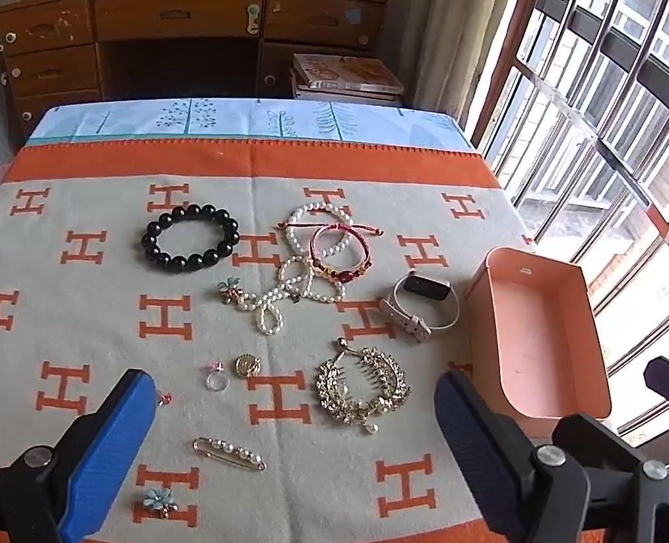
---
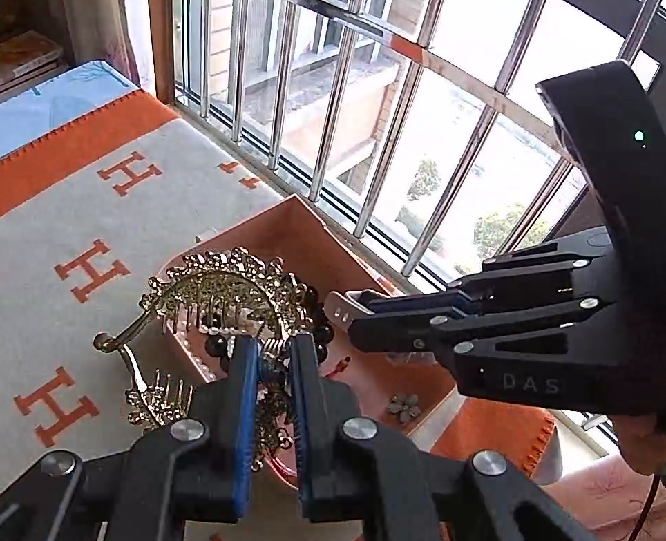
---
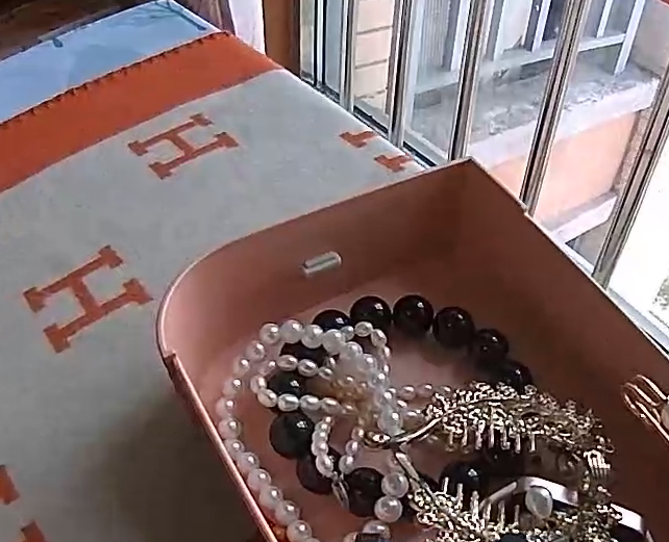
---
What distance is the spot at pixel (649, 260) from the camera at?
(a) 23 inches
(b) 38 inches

(a) 23 inches

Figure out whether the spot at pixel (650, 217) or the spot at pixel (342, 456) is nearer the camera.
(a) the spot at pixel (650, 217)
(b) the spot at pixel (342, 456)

(b) the spot at pixel (342, 456)

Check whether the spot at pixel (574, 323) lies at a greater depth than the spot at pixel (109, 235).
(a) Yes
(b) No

(b) No

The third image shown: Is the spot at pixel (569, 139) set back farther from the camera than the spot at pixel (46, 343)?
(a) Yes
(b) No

(a) Yes

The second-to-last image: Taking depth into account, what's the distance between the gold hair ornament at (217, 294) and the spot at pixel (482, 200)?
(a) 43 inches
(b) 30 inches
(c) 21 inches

(c) 21 inches

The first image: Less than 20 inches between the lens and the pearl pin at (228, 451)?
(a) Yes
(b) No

(a) Yes

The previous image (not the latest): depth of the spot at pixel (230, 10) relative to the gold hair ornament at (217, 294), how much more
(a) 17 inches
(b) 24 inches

(b) 24 inches

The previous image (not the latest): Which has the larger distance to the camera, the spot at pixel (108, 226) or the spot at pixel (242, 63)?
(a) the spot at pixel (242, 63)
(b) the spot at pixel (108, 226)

(a) the spot at pixel (242, 63)

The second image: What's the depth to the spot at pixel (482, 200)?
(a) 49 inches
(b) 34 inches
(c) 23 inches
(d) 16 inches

(c) 23 inches

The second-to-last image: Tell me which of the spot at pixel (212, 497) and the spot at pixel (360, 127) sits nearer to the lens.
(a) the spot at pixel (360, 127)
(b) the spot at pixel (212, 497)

(b) the spot at pixel (212, 497)

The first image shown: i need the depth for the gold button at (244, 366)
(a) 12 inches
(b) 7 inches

(a) 12 inches

